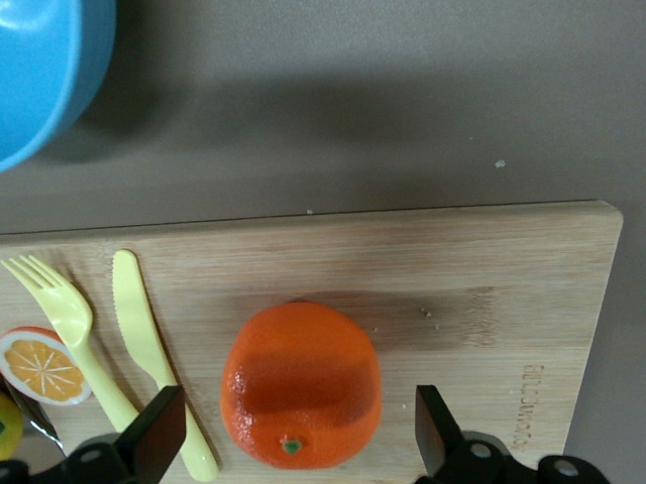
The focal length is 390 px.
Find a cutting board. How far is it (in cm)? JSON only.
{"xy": [485, 292], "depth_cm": 18.4}
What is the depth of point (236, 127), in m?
0.171
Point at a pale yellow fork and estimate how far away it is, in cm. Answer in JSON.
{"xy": [63, 314], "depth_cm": 20.3}
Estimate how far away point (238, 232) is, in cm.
18.1
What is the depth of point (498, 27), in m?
0.147
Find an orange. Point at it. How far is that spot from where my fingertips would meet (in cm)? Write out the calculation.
Where the fingertips would meet: pixel (301, 394), depth ~ 16.4 cm
Orange: pixel (302, 383), depth ~ 15.5 cm
Forward = object depth - fingertip depth = 15.5 - 16.4 = -0.9 cm
Right of the fingertips ~ 0.1 cm
Down from the fingertips ~ -0.8 cm
Total distance = sqrt(forward**2 + right**2 + down**2) = sqrt((-0.9)**2 + 0.1**2 + (-0.8)**2) = 1.2 cm
